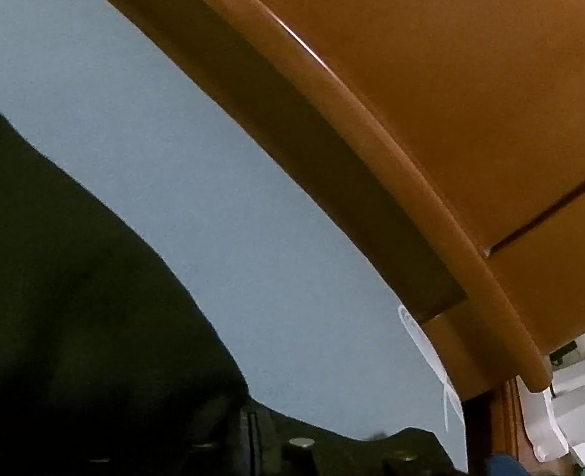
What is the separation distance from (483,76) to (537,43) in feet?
0.165

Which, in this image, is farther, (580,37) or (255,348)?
(580,37)

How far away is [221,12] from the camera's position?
0.284 meters

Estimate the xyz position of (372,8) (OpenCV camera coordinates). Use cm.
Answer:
(5.7, -15.6, 28.6)

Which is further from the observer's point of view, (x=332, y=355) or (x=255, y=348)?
(x=332, y=355)

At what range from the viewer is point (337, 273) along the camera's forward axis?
0.292 m

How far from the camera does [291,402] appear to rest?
19.6cm

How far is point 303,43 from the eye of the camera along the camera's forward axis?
0.288 meters

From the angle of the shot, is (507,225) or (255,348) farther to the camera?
(507,225)

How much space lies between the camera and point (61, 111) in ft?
0.632

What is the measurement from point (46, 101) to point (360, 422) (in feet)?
0.723

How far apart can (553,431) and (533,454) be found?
0.028 meters

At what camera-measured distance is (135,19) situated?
0.304 meters

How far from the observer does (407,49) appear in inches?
11.54

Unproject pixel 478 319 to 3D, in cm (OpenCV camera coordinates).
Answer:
(14.9, 6.0, 34.8)

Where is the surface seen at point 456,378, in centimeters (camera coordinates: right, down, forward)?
(14.4, 11.6, 37.2)

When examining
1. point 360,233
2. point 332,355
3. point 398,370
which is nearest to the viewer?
point 332,355

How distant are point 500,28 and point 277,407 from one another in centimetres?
27.8

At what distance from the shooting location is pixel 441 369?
0.341 m

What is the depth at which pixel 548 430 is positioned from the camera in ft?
1.166

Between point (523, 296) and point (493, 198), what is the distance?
84 mm

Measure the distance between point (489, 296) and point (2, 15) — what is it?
368 millimetres

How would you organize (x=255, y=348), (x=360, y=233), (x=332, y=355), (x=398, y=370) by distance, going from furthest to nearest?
(x=360, y=233) → (x=398, y=370) → (x=332, y=355) → (x=255, y=348)
